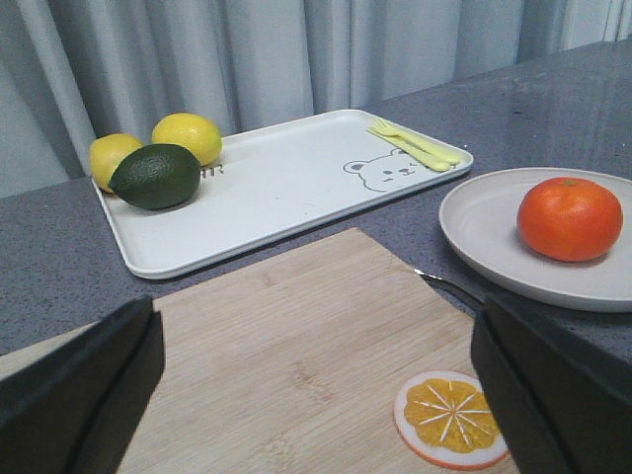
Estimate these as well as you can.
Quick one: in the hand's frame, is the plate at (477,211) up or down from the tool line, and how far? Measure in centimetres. down by 8 cm
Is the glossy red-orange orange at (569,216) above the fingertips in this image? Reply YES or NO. YES
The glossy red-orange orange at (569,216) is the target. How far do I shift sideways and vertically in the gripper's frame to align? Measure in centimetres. right by 19 cm and down by 5 cm
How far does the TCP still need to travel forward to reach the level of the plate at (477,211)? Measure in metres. approx. 0.33 m
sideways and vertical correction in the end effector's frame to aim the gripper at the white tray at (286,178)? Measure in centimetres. left by 3 cm and down by 8 cm
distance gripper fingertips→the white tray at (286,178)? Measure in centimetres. approx. 44 cm
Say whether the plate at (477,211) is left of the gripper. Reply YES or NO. NO
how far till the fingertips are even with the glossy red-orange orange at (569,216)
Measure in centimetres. approx. 24 cm
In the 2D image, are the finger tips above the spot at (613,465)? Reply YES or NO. YES
